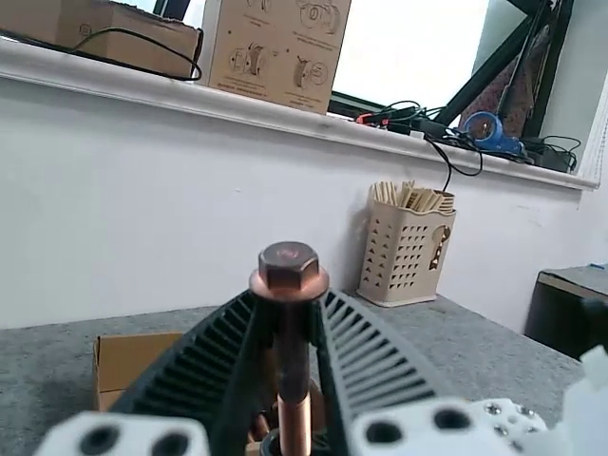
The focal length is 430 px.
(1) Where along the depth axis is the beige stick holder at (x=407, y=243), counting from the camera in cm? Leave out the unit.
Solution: 64.6
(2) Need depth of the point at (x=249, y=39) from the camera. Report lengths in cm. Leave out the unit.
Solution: 52.1
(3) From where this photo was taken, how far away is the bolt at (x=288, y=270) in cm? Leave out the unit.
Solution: 11.3
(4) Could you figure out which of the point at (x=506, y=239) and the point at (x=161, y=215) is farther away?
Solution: point at (x=506, y=239)
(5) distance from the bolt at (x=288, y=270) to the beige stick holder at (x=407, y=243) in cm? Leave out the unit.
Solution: 55.6
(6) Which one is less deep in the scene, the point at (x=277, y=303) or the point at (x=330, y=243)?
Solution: point at (x=277, y=303)
